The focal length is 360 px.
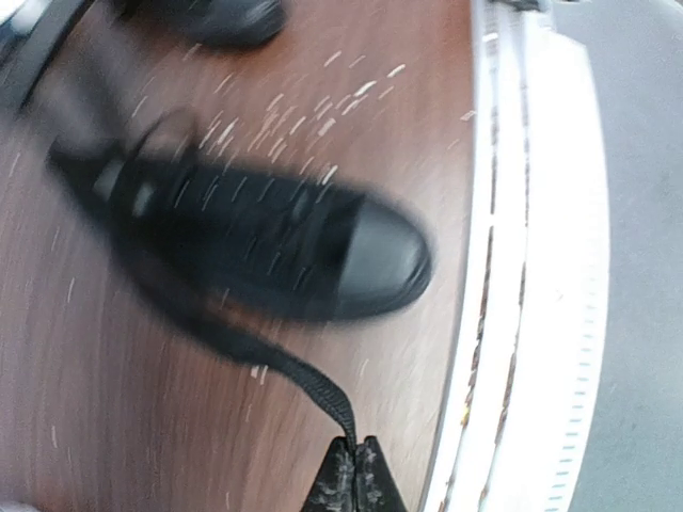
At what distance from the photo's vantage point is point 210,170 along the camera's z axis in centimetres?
19.7

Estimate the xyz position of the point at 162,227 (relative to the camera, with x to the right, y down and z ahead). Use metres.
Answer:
(-0.111, -0.023, 0.191)

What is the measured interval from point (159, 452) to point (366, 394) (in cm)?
15.4

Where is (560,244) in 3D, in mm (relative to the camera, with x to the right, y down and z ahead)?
(162, -17, 245)

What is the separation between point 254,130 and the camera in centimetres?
24.7

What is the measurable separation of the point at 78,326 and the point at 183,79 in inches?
8.52

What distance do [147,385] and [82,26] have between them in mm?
388

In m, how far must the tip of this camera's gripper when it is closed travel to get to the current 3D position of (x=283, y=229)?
0.13

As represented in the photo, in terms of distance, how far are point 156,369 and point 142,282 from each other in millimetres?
62

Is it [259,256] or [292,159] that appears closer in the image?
[259,256]

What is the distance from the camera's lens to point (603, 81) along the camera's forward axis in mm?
278

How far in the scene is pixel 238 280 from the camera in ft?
0.65

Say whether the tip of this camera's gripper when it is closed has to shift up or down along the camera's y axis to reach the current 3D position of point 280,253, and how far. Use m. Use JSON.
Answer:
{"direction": "up", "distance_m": 0.060}

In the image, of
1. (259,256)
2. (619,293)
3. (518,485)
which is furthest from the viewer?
(619,293)

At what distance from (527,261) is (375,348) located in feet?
0.42

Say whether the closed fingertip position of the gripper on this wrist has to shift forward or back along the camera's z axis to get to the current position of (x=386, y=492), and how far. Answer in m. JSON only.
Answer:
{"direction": "back", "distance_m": 0.027}

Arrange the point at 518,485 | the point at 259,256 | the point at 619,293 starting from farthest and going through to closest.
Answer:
the point at 619,293, the point at 518,485, the point at 259,256

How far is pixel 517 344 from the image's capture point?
23.2cm

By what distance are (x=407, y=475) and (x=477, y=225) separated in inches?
7.16

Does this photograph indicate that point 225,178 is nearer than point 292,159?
Yes

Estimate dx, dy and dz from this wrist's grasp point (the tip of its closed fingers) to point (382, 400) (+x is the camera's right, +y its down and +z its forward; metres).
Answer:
(0.020, 0.034, 0.130)

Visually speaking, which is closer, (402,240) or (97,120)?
(402,240)

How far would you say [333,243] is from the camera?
0.623 ft

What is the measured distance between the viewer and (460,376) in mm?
228

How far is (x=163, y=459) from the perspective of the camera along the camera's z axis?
206 mm

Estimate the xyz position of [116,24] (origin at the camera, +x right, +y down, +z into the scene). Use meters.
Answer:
(-0.245, -0.254, 0.261)

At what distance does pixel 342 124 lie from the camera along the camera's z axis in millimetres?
252
